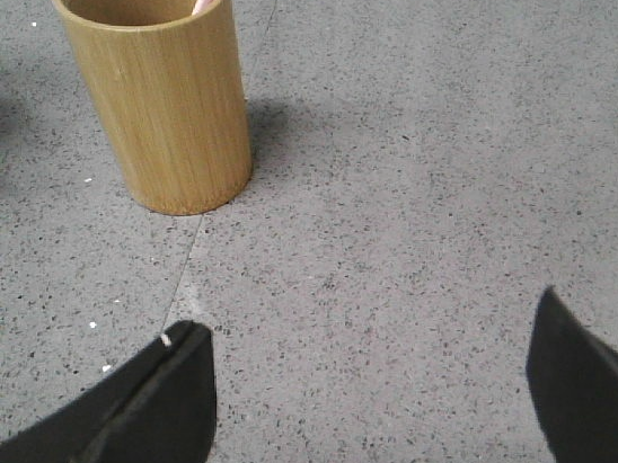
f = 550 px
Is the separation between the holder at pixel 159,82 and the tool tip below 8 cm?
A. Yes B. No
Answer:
B
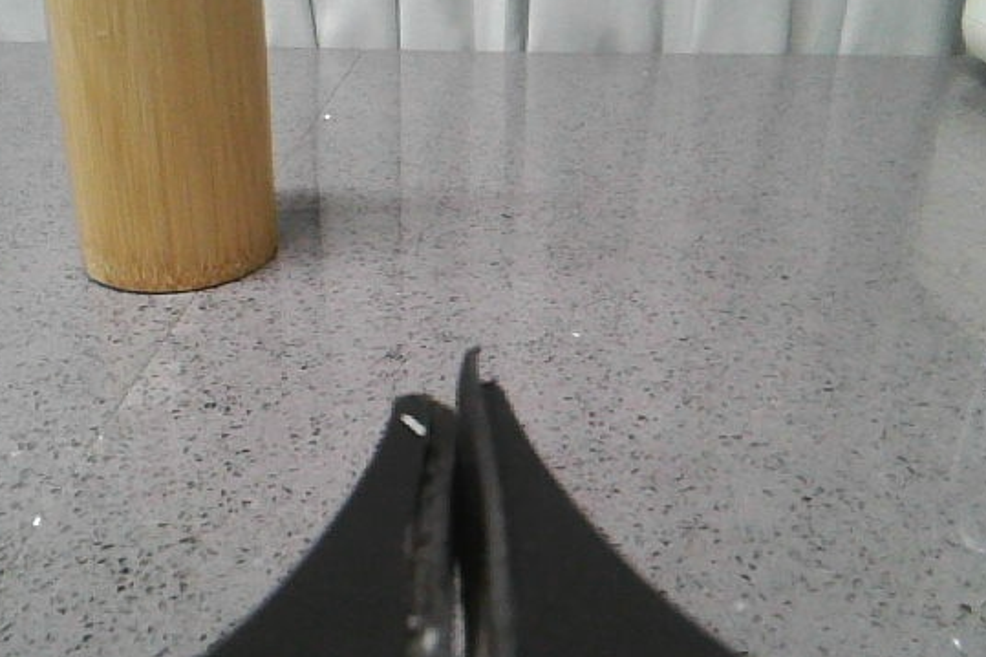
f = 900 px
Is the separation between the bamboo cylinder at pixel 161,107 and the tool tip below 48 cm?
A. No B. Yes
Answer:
B
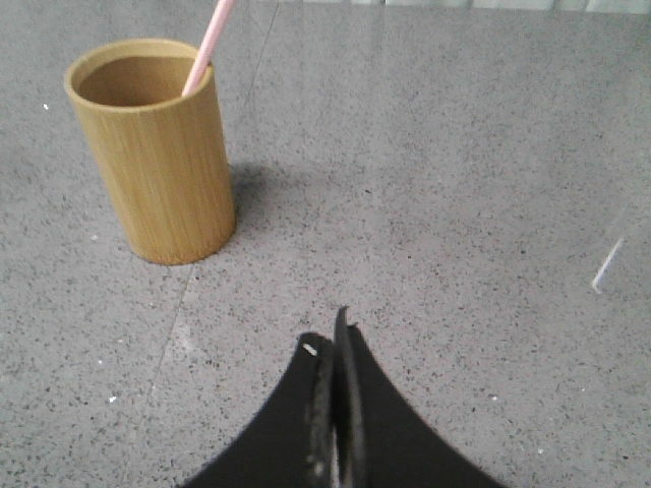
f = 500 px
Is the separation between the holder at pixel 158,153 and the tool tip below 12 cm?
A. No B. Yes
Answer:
A
